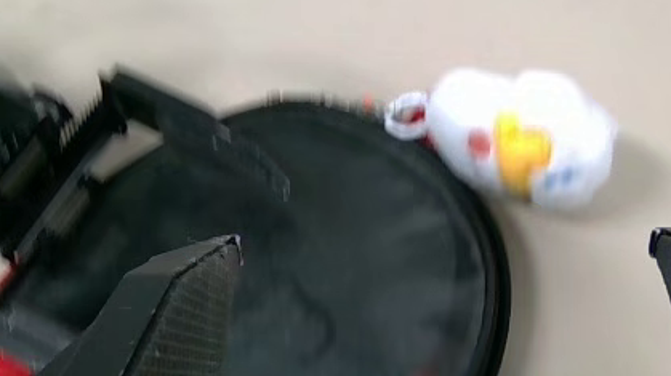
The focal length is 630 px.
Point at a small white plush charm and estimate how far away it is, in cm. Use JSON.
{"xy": [527, 136], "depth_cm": 21.9}
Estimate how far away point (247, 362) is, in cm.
21.0
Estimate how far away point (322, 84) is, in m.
0.297
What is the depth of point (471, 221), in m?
0.229
